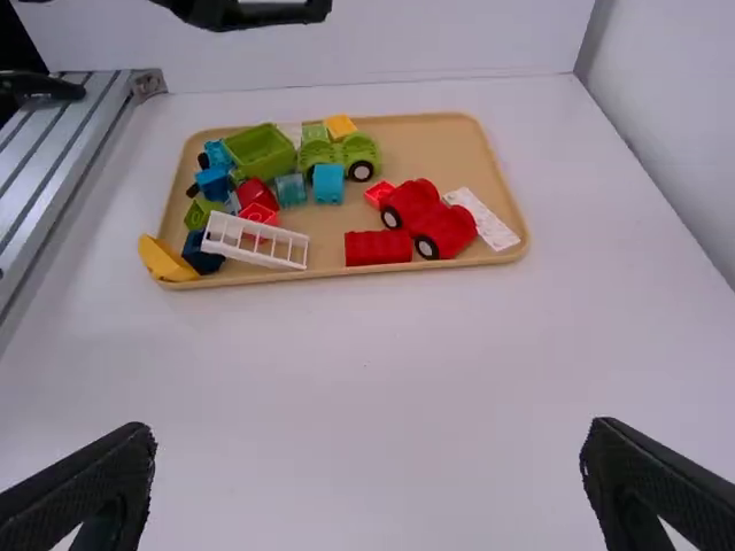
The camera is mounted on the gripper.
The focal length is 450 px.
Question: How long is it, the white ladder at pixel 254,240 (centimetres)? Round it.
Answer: around 10 cm

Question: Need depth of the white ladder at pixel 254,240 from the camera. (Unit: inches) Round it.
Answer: around 17 in

